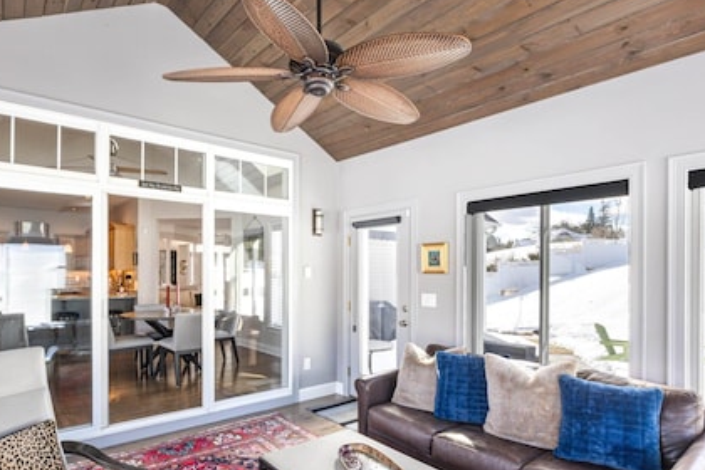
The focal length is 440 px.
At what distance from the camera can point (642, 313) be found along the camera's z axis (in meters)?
2.80

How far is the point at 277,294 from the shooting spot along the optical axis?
4759 millimetres

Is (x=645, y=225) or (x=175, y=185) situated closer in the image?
(x=645, y=225)

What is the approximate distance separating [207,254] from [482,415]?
2851mm

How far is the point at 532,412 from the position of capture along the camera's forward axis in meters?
2.54

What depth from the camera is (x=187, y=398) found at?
402cm

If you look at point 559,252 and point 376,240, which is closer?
point 559,252

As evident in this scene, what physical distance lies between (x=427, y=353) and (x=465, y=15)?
2.45 metres

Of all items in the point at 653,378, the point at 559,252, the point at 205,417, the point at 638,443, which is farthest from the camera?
the point at 205,417

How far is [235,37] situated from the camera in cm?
402

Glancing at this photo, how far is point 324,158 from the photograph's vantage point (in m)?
5.15

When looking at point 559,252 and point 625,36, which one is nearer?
point 625,36

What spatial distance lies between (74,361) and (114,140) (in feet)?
6.11

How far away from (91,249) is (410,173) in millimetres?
2888

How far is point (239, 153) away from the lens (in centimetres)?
450

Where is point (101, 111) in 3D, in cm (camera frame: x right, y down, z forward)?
(-203, -97, 368)

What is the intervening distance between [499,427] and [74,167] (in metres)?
3.69

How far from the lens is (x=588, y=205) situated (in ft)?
10.6

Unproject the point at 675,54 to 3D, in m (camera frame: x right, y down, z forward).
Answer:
(1.90, -1.04, 2.74)

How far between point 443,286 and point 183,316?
2470 mm

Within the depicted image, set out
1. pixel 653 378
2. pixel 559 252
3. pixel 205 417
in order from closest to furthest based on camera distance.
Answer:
pixel 653 378 → pixel 559 252 → pixel 205 417

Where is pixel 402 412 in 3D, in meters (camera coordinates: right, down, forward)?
(0.36, 1.31, 3.11)

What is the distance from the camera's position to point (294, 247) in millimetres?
4807
